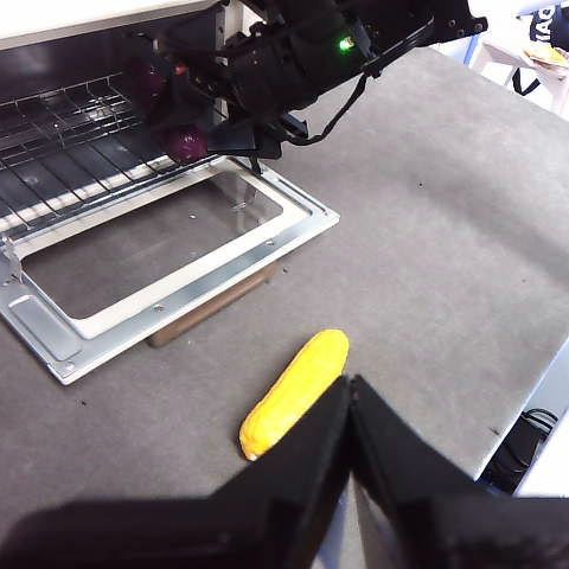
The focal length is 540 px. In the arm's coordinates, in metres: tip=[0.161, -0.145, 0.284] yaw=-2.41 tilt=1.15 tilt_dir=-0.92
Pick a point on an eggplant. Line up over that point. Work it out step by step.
Eggplant: pixel (187, 142)
Spot straight below the gripper: below the image
Gap right in the image: about -0.120 m
Gap up in the image: about 0.384 m
Image right, in the arm's axes = (cos(yaw), sin(yaw)) = (cos(-2.41), sin(-2.41)) = (-0.744, -0.668)
Image up, in the arm's axes = (-sin(yaw), cos(yaw)) = (0.668, -0.744)
Move = gap right * image right + gap up * image up = -0.120 * (-0.744, -0.668) + 0.384 * (0.668, -0.744) = (0.346, -0.206) m
Target = tip + move = (0.161, -0.145) + (0.346, -0.206) = (0.507, -0.351) m
Distance to move = sqrt(0.346^2 + (-0.206)^2) = 0.403 m
Lined up already (within 0.02 m)? 0.403 >= 0.02, so no
